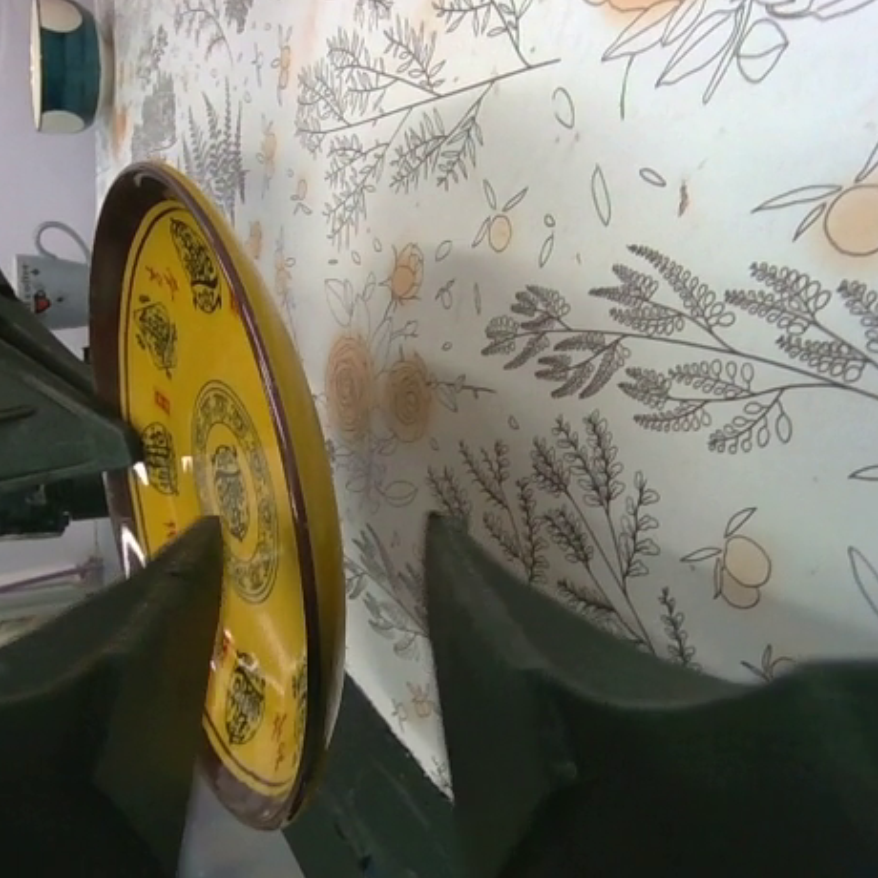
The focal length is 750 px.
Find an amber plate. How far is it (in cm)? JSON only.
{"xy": [197, 361], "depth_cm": 19.5}
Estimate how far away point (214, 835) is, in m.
0.482
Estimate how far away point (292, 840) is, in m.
0.356
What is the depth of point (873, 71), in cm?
11.1
